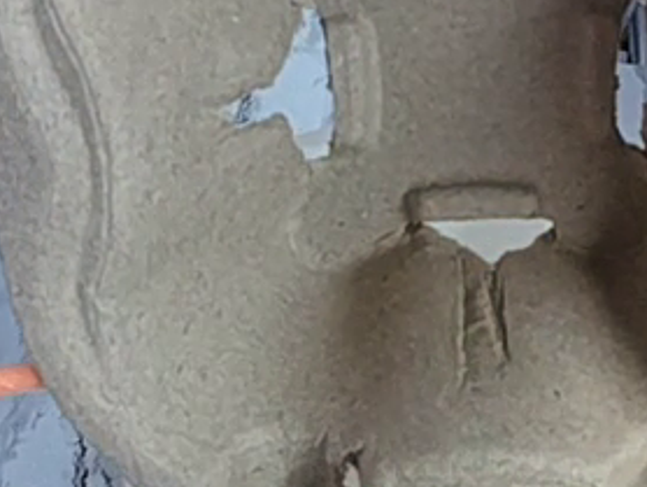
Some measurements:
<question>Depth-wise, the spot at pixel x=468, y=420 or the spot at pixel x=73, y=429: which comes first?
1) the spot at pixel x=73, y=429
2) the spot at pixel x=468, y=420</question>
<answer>2</answer>
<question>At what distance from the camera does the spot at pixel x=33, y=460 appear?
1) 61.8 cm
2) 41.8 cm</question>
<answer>2</answer>
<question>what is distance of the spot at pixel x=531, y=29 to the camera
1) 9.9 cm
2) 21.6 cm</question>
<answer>1</answer>
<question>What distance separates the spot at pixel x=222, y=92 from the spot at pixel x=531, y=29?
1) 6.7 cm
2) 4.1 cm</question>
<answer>2</answer>
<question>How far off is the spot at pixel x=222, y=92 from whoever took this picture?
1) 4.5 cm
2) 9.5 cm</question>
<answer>2</answer>
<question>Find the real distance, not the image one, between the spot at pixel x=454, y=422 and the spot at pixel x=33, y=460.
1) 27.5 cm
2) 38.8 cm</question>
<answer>2</answer>
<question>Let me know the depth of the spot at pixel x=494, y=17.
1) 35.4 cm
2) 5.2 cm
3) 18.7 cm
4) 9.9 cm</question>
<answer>4</answer>
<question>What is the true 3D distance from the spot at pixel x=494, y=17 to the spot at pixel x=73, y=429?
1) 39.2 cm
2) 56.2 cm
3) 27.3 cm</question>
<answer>1</answer>
